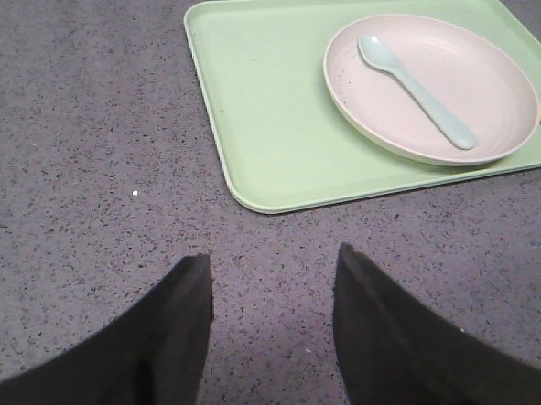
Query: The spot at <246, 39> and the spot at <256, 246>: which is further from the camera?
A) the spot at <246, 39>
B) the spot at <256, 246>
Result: A)
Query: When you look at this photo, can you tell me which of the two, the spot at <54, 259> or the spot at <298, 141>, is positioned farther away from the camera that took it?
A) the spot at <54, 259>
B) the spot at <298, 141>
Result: B)
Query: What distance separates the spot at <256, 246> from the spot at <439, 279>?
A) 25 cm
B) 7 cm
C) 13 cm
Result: C)
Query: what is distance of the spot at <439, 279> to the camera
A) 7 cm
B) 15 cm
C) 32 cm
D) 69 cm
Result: C)
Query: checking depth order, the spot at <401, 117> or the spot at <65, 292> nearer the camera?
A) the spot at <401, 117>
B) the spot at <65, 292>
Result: B)
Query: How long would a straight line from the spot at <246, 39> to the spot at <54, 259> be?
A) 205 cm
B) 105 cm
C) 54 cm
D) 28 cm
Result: D)
